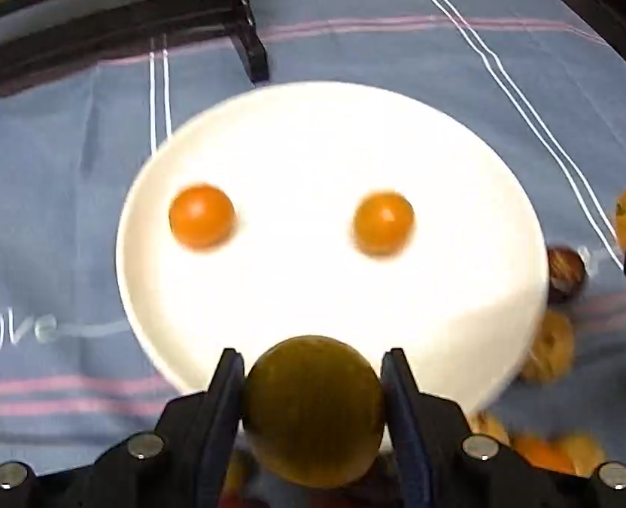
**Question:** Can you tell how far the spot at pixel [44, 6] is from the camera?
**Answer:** 45.1 centimeters

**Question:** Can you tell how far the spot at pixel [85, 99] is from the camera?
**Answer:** 36.0 centimeters

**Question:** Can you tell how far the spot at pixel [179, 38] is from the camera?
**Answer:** 41.9 centimeters

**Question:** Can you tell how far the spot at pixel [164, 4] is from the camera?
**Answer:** 36.2 centimeters

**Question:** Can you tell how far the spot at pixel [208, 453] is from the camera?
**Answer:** 8.0 centimeters

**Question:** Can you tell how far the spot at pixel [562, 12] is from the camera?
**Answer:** 48.4 centimeters

